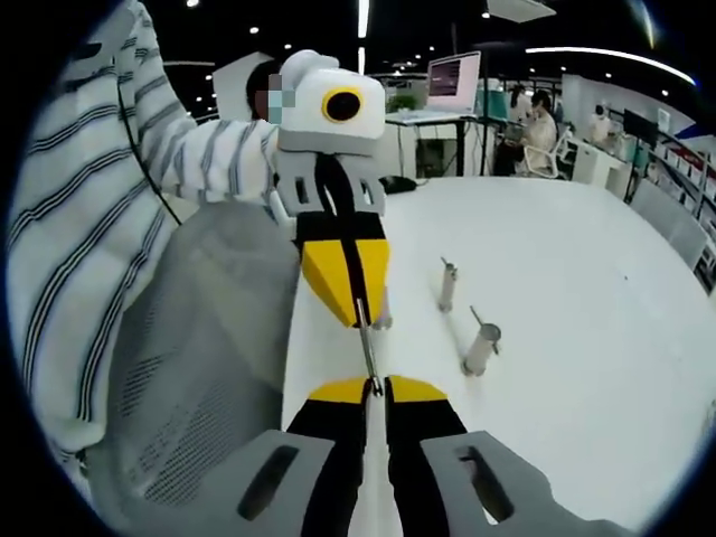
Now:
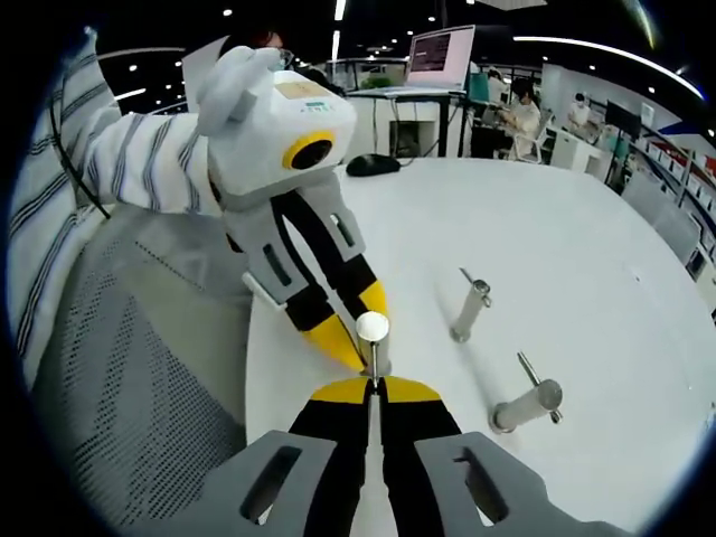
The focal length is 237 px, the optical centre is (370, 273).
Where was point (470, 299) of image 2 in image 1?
[445, 277]
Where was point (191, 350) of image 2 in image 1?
[251, 312]
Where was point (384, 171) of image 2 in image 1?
[402, 190]
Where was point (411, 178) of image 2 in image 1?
[426, 195]
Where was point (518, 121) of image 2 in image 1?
[532, 134]
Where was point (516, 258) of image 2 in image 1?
[501, 258]
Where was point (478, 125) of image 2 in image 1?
[501, 140]
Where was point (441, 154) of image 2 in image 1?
[459, 173]
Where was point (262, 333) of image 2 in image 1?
[305, 304]
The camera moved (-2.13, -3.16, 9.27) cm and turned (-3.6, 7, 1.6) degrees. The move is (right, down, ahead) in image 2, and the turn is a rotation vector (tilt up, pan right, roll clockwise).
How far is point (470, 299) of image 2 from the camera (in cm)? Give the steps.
In image 1: (445, 277)
Lens distortion: too large to triangulate
Depth ≈ 15.5 cm
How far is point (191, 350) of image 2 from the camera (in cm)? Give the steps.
In image 1: (251, 312)
Lens distortion: too large to triangulate
Depth ≈ 15.7 cm
